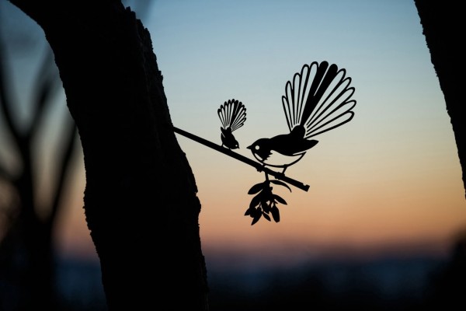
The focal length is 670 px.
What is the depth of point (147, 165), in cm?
106.9
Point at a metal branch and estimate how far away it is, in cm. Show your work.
Position in the image: (244, 159)
Edges: (172, 127), (307, 189)
Size in pixels = √((307 − 172)² + (189 − 127)²) = 149 px
True size ≈ 26.4 cm
Depth = focal length × true size / size in pixels = 670 × 26.4 / 149 = 118.7 cm
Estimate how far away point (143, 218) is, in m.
1.055
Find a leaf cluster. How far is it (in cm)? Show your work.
Position in the image: (265, 201)
Edges: (252, 225), (276, 179)
Size in pixels = √((276 − 252)² + (225 − 179)²) = 52 px
True size ≈ 9.4 cm
Depth = focal length × true size / size in pixels = 670 × 9.4 / 52 = 121.1 cm
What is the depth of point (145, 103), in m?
1.102
